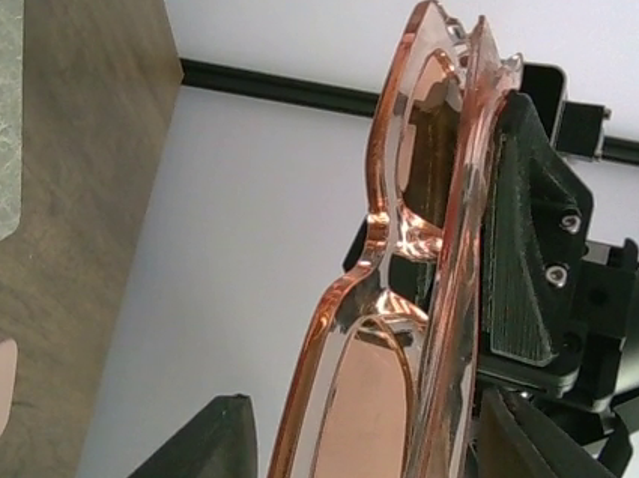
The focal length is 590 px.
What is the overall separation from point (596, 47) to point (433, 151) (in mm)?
675

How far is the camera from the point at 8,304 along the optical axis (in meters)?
0.447

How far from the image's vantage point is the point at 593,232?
842 mm

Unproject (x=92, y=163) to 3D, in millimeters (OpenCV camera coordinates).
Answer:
(-209, -71, 558)

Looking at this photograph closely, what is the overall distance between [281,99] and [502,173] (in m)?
0.754

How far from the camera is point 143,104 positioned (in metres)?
0.681

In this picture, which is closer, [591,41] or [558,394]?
[558,394]

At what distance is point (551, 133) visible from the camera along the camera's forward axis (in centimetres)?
23.1

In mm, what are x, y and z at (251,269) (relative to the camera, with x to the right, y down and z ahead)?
(-89, 40, 801)

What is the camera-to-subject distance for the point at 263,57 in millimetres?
814

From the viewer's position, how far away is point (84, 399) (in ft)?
2.142

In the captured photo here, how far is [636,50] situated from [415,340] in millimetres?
730

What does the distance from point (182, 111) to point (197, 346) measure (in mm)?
339

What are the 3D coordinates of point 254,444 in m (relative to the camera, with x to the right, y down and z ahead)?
(-0.010, 0.033, 0.098)

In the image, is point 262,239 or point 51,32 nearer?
point 51,32

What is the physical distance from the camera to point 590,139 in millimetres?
235

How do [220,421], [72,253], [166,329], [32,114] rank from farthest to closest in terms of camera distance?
[166,329] > [72,253] > [32,114] > [220,421]

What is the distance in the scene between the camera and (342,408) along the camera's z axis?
9.1 cm

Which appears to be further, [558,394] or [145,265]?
[145,265]

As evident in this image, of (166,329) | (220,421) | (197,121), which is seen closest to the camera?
(220,421)

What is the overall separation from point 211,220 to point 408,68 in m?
0.707

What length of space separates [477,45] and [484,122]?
0.076 ft

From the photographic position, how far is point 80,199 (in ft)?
1.801
